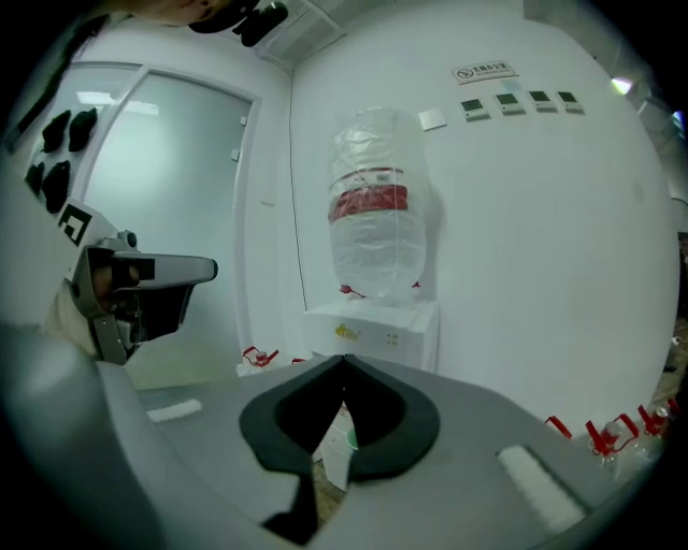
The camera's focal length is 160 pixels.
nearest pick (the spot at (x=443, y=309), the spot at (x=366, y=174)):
The spot at (x=366, y=174)
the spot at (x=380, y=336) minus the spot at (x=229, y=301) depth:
-0.561 m
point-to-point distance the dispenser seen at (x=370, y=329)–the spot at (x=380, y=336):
0.023 m
